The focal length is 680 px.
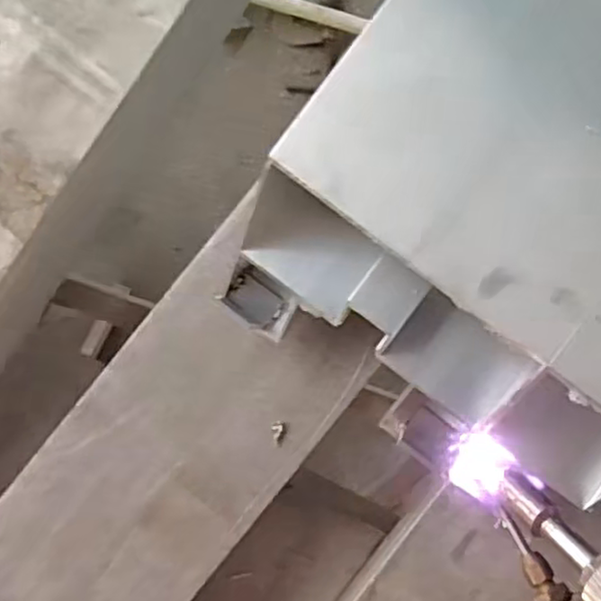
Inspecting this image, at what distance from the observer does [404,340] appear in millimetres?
330

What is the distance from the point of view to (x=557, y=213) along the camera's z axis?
273 mm

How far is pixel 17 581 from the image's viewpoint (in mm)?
409

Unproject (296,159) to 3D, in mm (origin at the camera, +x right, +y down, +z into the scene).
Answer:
(1, -61, 299)

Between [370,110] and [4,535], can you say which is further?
[4,535]

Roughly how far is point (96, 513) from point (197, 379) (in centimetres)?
9.5

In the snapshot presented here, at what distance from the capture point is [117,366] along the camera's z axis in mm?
406

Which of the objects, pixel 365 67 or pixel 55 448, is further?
pixel 55 448

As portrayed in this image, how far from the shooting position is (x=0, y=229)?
1.371 feet

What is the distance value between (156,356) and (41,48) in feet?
0.624

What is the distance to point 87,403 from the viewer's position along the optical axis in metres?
0.409

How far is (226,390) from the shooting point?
0.395 m

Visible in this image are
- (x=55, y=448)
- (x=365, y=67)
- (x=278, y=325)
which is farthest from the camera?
(x=55, y=448)

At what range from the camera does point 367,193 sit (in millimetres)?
295

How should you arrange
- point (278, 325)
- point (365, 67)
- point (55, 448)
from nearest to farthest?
point (365, 67) < point (278, 325) < point (55, 448)

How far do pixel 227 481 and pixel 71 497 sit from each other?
0.293 feet

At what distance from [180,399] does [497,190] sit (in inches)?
8.64

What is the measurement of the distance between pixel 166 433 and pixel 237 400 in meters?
0.045

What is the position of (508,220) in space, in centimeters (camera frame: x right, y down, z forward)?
(8.9, -3.3, 27.6)

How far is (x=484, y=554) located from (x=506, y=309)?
163mm

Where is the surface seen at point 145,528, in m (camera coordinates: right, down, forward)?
(-0.084, 0.130, 0.400)

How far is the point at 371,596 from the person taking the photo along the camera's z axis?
370 mm

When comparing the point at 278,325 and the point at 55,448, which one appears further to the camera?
the point at 55,448
